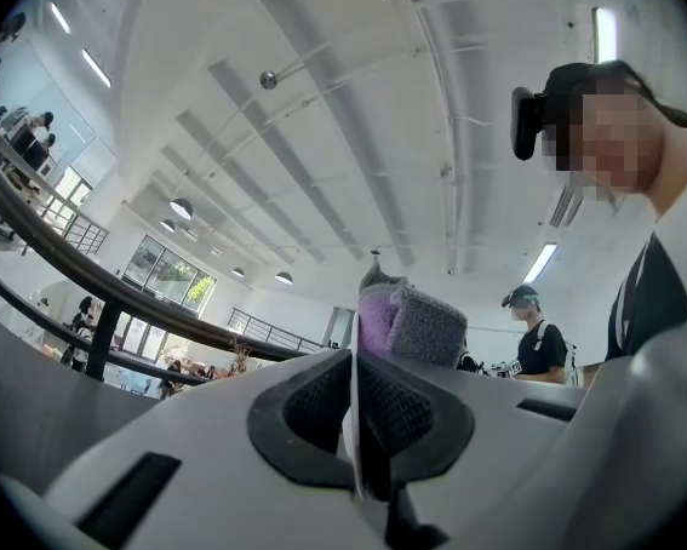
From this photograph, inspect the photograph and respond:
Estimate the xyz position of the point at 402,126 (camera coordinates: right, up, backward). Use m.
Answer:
(0.743, 1.874, -1.829)

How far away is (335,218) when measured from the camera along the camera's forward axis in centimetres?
425.2

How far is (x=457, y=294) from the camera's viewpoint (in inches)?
156.17

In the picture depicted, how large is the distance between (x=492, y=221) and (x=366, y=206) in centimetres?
234.5

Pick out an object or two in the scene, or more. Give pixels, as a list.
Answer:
- cloth (411, 324)
- plate (350, 439)

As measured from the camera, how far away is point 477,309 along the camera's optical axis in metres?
3.610

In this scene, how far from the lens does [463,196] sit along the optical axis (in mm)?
2151

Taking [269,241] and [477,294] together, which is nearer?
[477,294]

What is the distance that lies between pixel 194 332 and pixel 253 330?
633.8 cm

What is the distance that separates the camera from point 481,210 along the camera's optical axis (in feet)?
7.802

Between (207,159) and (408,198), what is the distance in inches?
173.07

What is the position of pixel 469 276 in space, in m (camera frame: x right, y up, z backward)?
(3.094, -0.088, -3.967)

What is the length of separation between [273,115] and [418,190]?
267.6cm

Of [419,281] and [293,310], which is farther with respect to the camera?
[293,310]

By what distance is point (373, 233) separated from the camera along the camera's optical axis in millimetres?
4222

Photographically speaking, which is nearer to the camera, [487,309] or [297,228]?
[487,309]

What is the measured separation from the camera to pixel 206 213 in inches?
195.19

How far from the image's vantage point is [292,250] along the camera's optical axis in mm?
6016
